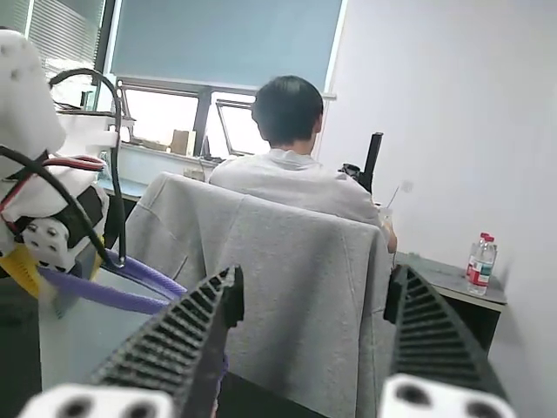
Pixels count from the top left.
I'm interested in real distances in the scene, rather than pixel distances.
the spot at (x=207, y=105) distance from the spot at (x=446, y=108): 132.0 cm.
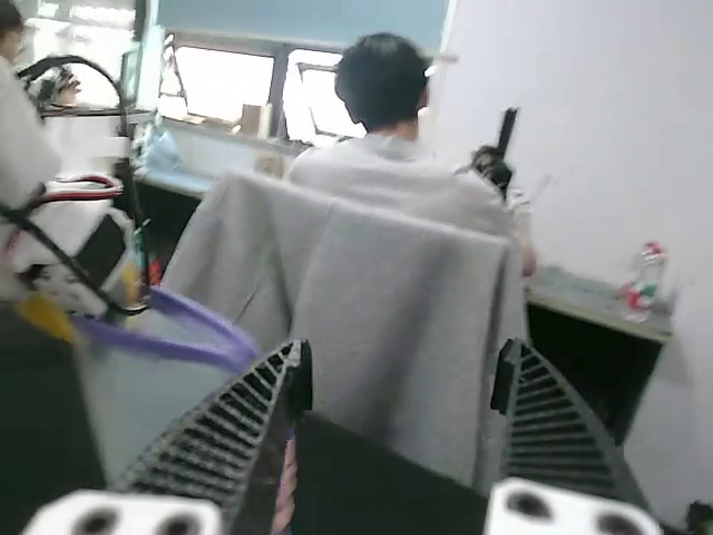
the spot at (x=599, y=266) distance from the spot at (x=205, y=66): 200.4 cm.
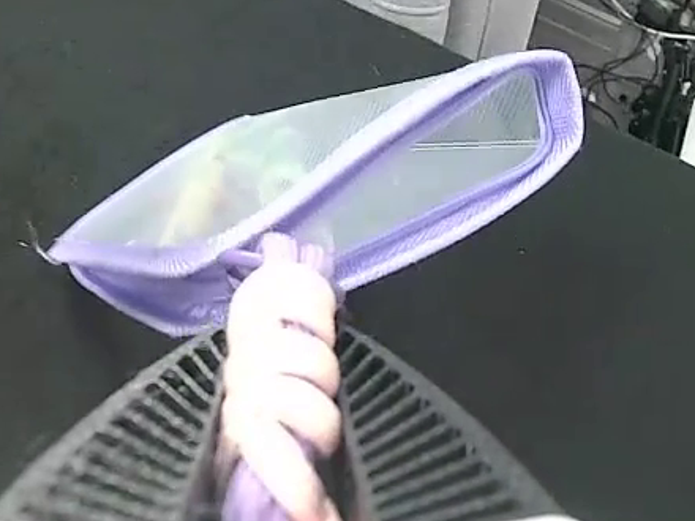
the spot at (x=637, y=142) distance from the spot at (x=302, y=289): 34.0 cm.
